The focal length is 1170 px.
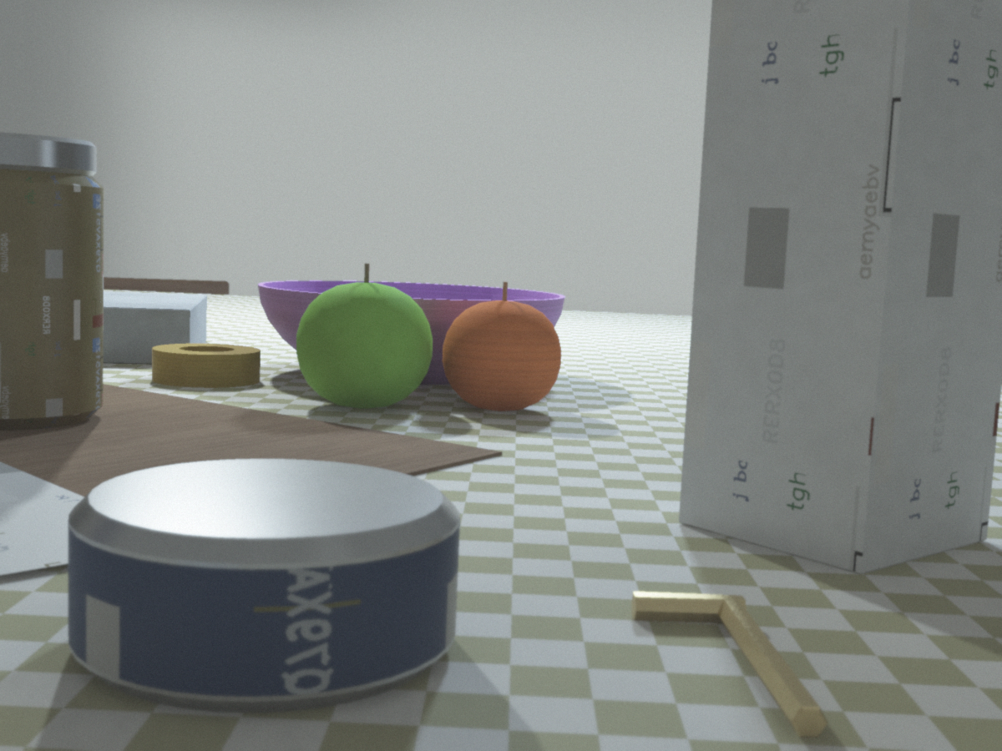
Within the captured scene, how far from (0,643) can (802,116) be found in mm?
260

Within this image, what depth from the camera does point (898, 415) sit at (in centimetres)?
34.4

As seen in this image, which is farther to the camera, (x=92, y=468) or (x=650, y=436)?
(x=650, y=436)

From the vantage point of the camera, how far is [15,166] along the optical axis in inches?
19.15

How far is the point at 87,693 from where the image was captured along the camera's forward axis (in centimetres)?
23.3

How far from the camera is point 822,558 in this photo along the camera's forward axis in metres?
0.352

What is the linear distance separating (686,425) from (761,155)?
9.1 centimetres

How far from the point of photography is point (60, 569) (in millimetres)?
314

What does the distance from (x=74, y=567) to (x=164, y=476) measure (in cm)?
3.9

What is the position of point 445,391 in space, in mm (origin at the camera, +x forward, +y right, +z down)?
(694, -33, 10)

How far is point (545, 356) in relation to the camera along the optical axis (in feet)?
1.987

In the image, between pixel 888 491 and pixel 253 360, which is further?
pixel 253 360

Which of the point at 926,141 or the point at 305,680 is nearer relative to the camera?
the point at 305,680

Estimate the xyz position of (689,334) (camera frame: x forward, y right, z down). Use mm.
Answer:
(1207, 194, -43)

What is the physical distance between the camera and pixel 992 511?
1.428 ft

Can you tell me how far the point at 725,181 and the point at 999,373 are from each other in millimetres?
110

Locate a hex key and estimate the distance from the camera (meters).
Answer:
(747, 642), 0.266 meters

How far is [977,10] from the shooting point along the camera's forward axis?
1.134ft
